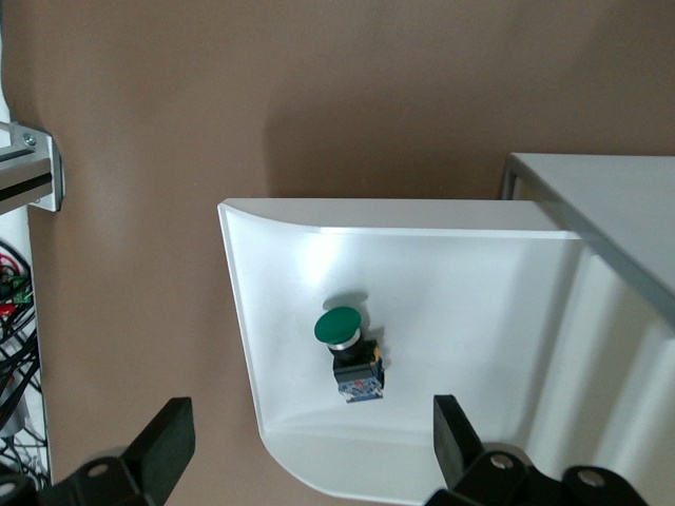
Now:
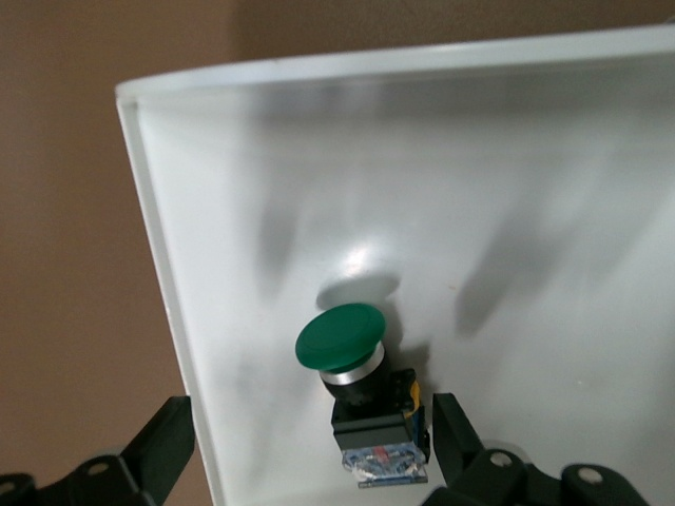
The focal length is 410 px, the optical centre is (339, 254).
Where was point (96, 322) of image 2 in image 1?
[159, 310]
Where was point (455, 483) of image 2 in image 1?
on the gripper
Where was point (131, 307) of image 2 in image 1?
[185, 300]
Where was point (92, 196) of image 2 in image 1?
[162, 230]
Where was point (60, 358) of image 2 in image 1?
[130, 335]
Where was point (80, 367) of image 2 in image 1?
[145, 340]
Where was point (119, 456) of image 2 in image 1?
on the gripper
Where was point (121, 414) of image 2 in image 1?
[174, 372]
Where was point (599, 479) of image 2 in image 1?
on the gripper
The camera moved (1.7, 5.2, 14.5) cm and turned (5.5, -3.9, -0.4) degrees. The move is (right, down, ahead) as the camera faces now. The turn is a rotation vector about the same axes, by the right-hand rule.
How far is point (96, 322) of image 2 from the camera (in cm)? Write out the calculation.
Same point in image 1: (159, 310)
Lens distortion: small
Without the rotation = (159, 310) rotated by (-5.5, 3.9, 0.4) degrees = (188, 348)
Shift in x = 188 − 96 = 92 px
Pixels from centre = 188 − 339 = -151 px
Depth = (focal length × move right − pixels from centre × move ahead) ÷ shift = (410 × 1.7 − (-151) × 14.5) ÷ 92 = (697 − (-2189.5)) ÷ 92 = 2886.5 ÷ 92 = 31.4 cm
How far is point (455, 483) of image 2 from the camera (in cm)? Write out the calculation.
Same point in image 1: it moves with the camera, so can't triangulate
Estimated depth ≈ 9.4 cm
